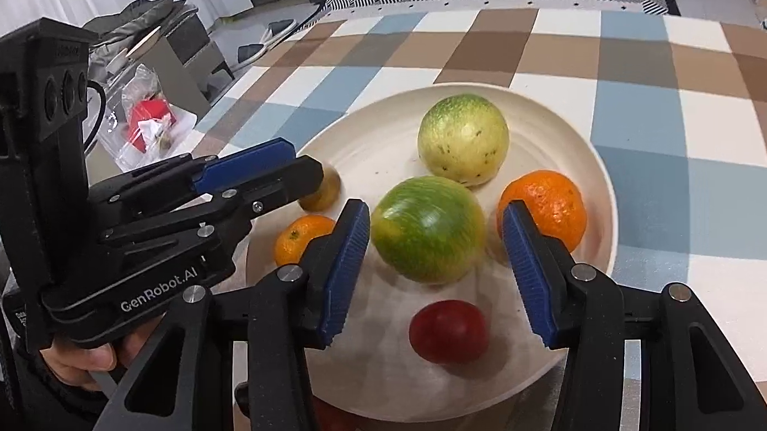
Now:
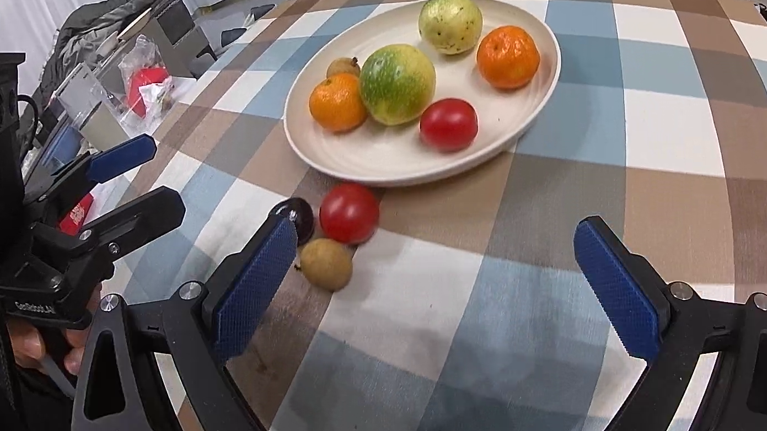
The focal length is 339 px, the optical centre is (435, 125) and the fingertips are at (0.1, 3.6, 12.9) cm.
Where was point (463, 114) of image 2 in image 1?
[469, 325]
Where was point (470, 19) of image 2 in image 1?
[490, 148]
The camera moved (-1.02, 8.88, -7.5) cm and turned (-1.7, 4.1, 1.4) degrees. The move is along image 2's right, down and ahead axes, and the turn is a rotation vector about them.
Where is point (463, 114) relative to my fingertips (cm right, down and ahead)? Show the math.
Same point in image 1: (469, 325)
Lens distortion: too large to triangulate
Depth by eye ~ 20.1 cm
Right of the camera = (x - centre x) * depth / focal length = (463 - 435) * 20.1 / 339 = 1.7 cm
Down from the camera = (y - centre y) * depth / focal length = (114 - 125) * 20.1 / 339 = -0.7 cm
From the fingertips = (right, down, depth) - fingertips = (1.7, -0.7, 20.1) - (0.1, 3.6, 12.9) = (1.6, -4.3, 7.2) cm
Between the fingers? no
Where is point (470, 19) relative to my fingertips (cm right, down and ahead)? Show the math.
Same point in image 1: (490, 148)
Lens distortion: small
Corrected for the turn = (490, 148) rotated by (1.7, -4.1, -1.4) degrees = (466, 137)
Shift in y = 137 - 19 = 118 px
Pixels from centre = 137 - 125 = 12 px
Depth = (focal length * move down - pixels from centre * move ahead) / shift = (339 * 8.88 - 12 * (-7.5)) / 118 = (3010.32 - (-90)) / 118 = 3100.32 / 118 = 26.3 cm
Right of the camera ~ 2.8 cm
Down from the camera ~ -8.6 cm
From the fingertips = (right, down, depth) - fingertips = (2.8, -8.6, 26.3) - (0.1, 3.6, 12.9) = (2.7, -12.2, 13.4) cm
Between the fingers? no
